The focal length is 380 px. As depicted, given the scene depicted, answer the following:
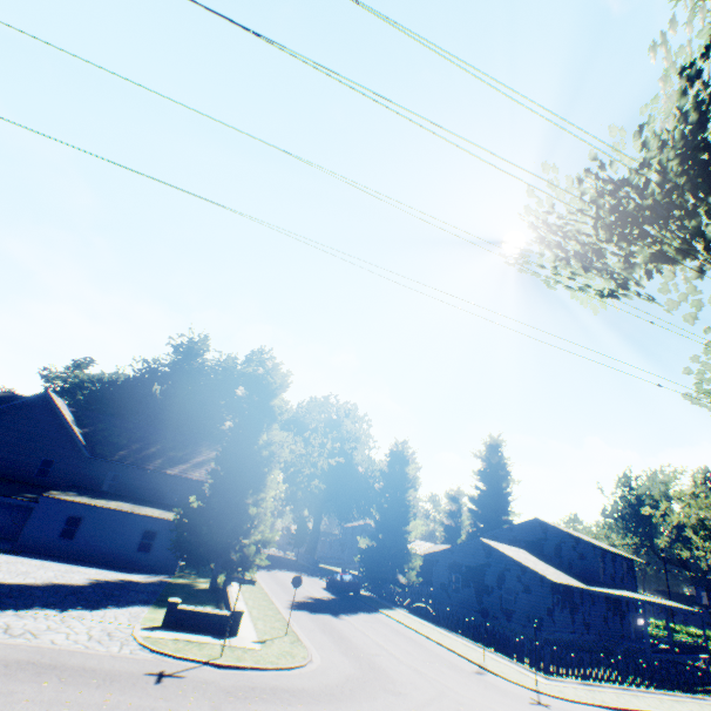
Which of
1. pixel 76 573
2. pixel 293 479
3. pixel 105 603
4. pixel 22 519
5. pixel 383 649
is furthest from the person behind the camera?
pixel 293 479

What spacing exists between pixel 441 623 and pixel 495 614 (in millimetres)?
5563

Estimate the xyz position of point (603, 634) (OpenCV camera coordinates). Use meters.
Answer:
(21.54, 24.20, 31.81)

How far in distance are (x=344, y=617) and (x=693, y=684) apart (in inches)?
793

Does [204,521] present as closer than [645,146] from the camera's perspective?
No

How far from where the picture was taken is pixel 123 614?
1515 centimetres

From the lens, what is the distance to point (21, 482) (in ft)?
97.5

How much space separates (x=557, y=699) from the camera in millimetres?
14798

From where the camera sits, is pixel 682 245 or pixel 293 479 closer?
pixel 682 245

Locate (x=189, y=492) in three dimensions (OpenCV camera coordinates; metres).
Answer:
(-14.81, 12.26, 33.61)

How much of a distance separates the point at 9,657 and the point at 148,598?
1003cm

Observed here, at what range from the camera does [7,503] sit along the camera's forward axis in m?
29.3

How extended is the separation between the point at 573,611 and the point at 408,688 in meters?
24.7

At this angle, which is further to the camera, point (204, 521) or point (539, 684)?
point (204, 521)

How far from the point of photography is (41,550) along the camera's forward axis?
25176mm

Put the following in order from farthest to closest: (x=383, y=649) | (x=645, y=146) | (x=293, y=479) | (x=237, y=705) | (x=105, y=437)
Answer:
(x=293, y=479) → (x=105, y=437) → (x=383, y=649) → (x=237, y=705) → (x=645, y=146)

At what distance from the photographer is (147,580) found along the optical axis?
23029 mm

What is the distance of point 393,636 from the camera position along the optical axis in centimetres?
2067

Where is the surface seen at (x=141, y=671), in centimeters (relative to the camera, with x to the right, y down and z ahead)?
(-582, 862, 1017)

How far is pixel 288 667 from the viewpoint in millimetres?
12457

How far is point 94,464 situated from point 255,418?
53.1 ft

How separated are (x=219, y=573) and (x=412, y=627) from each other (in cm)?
1296

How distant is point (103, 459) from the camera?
32.1 meters
